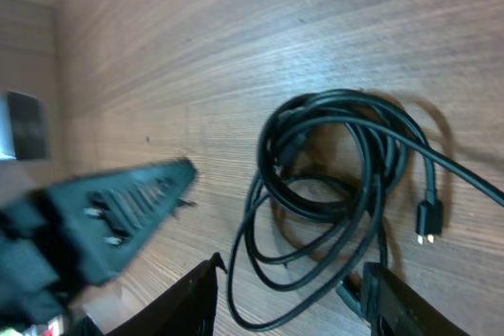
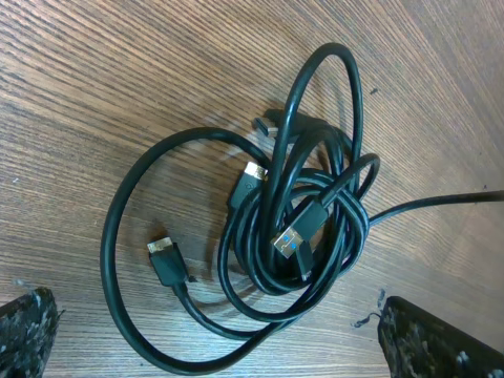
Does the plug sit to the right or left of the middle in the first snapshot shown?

Right

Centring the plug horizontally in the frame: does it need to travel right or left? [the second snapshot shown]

Right

